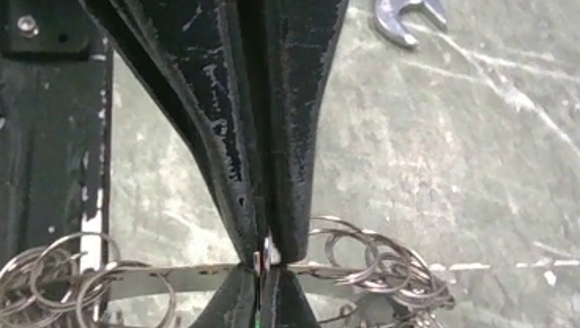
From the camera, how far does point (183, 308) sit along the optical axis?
36.5 centimetres

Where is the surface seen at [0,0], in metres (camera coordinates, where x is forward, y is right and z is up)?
(0.422, -0.177, 0.099)

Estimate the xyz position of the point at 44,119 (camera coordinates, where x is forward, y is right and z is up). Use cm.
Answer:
(39.9, -14.3, 2.6)

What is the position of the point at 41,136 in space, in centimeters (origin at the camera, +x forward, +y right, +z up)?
(39.4, -14.3, 1.5)

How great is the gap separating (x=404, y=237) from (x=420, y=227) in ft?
0.039

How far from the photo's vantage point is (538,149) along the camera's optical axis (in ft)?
1.439

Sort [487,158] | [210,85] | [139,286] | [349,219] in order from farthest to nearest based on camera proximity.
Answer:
[487,158] → [349,219] → [139,286] → [210,85]

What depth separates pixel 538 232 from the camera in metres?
0.412

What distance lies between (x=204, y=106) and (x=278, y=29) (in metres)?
0.018

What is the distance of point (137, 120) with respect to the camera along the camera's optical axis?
16.15 inches

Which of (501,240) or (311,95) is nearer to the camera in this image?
(311,95)

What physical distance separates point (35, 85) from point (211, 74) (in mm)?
328

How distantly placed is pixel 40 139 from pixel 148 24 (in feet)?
1.030

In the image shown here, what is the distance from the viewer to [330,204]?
0.403m

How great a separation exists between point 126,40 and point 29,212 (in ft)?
0.876

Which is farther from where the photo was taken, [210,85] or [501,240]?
[501,240]

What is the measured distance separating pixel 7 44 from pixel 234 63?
341 mm

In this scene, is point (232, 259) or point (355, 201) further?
point (355, 201)

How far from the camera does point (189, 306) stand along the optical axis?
1.199 feet

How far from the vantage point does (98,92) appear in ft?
1.356

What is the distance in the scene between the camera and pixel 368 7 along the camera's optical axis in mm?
470

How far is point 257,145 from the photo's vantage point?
125 millimetres

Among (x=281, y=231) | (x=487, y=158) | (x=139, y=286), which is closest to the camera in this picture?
(x=281, y=231)
